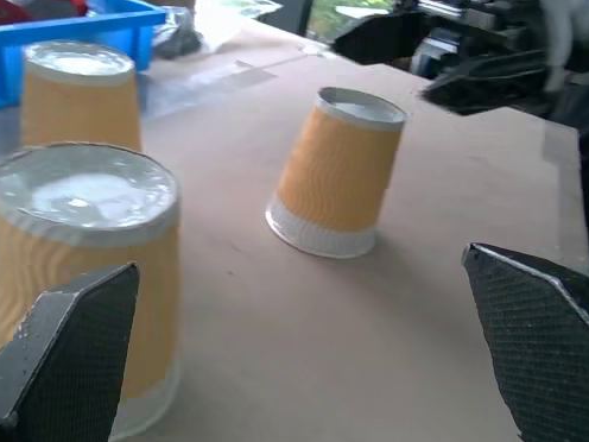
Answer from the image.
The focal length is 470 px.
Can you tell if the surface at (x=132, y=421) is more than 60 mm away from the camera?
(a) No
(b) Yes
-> b
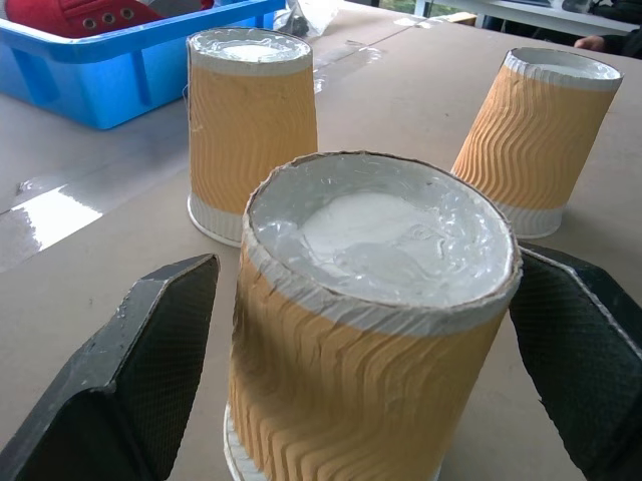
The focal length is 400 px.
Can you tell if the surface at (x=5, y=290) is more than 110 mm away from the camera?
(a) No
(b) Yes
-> b
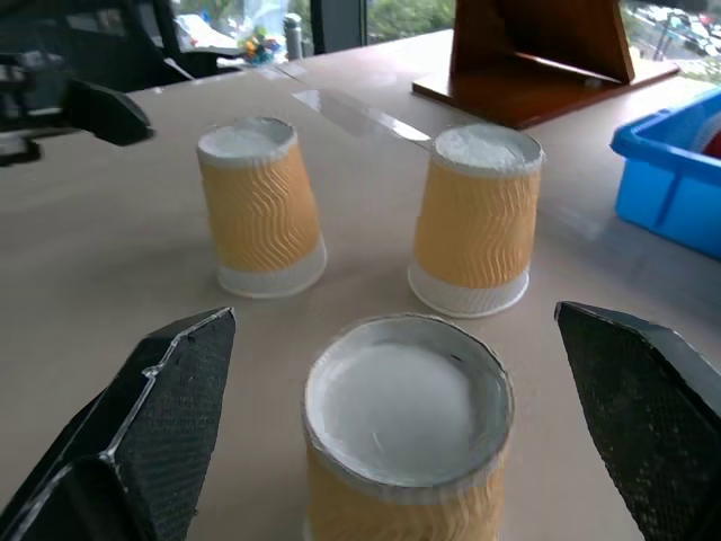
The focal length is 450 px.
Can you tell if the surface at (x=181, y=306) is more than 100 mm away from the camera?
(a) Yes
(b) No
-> a
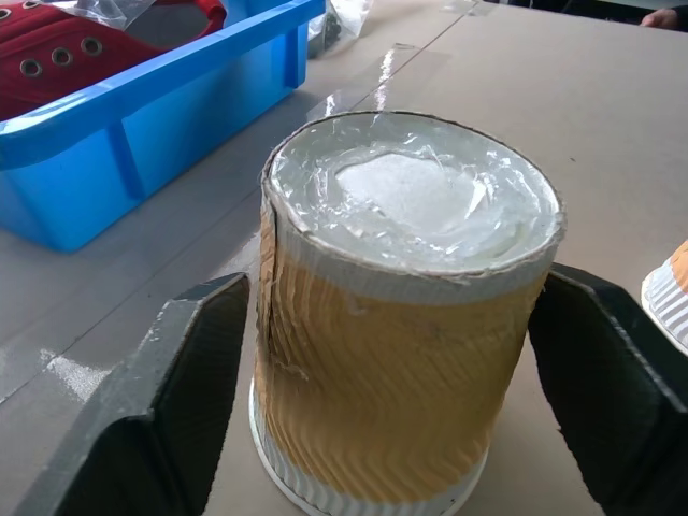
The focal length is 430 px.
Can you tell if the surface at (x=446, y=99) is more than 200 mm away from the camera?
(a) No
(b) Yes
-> b
